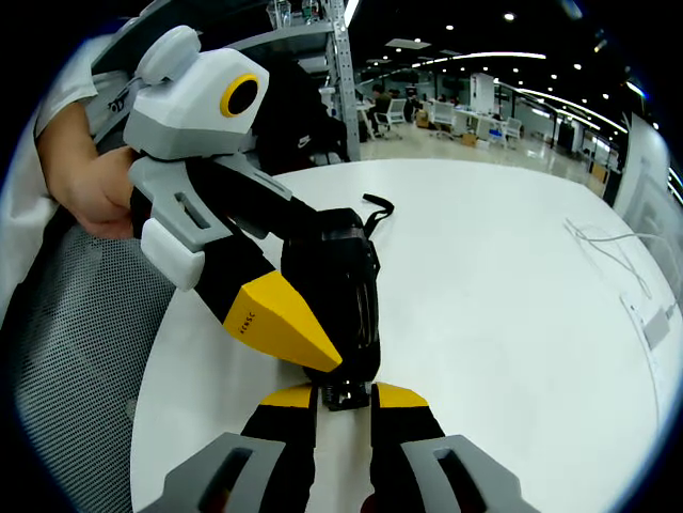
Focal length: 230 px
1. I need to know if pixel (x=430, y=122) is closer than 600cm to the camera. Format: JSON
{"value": true}
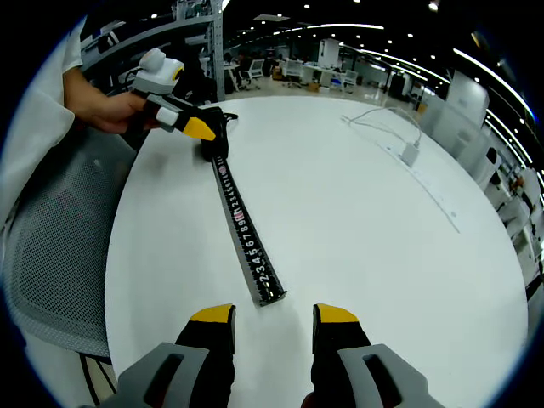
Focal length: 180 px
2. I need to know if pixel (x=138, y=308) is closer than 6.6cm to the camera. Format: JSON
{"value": false}
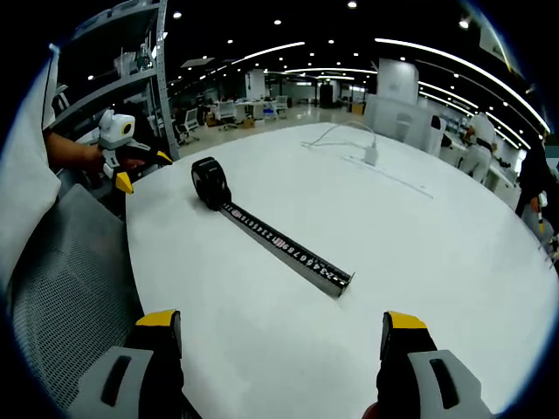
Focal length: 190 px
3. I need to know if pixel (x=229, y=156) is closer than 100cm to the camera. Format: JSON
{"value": true}
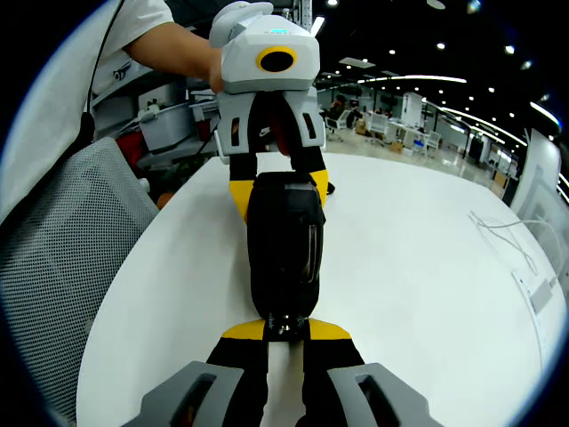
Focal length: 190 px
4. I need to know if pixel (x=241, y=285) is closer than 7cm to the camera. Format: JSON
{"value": false}
